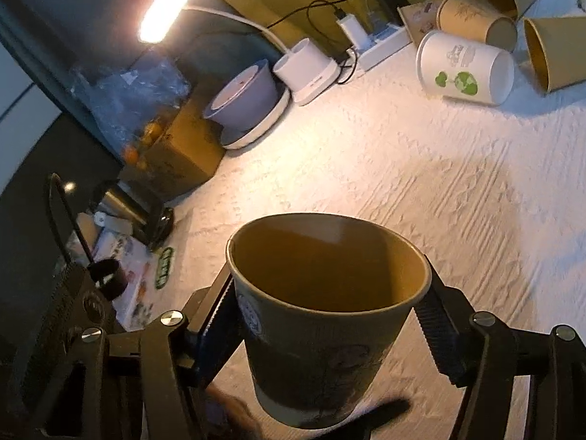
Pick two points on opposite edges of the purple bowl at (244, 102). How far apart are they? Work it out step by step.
Physical span: about 13.2 cm
Edge pixels: (221, 125), (271, 74)
Span in pixels = sqrt((271 - 221)^2 + (125 - 74)^2) = 71 px
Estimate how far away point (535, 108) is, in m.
0.21
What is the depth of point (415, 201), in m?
0.24
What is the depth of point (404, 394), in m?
0.15
